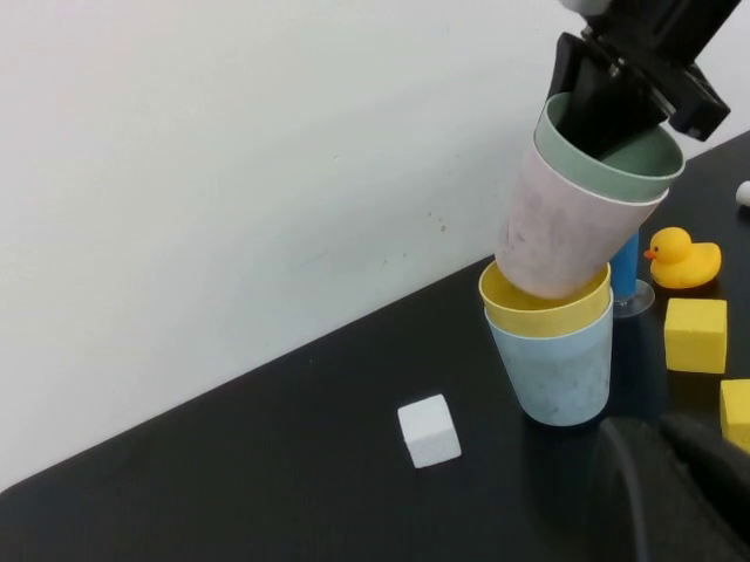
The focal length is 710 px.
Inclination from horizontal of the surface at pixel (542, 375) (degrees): 81
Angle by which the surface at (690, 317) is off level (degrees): 1
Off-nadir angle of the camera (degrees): 61
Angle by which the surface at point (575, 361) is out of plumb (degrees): 9
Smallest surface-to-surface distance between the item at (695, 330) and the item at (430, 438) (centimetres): 15.2
